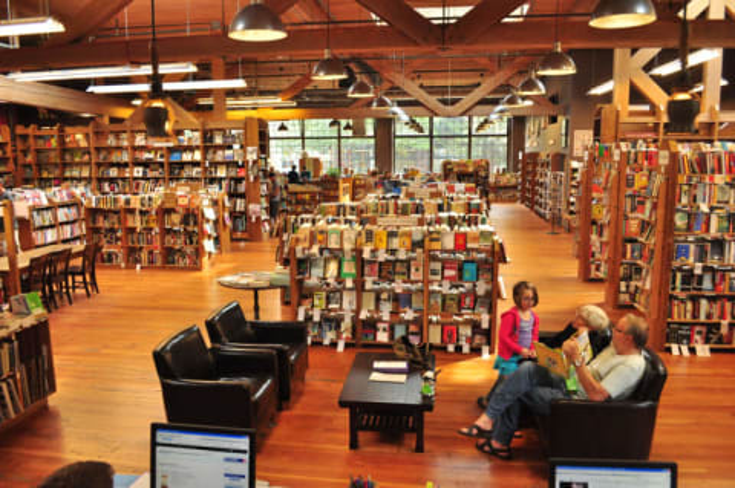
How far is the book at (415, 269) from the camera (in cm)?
615.6
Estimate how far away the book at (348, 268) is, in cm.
627.7
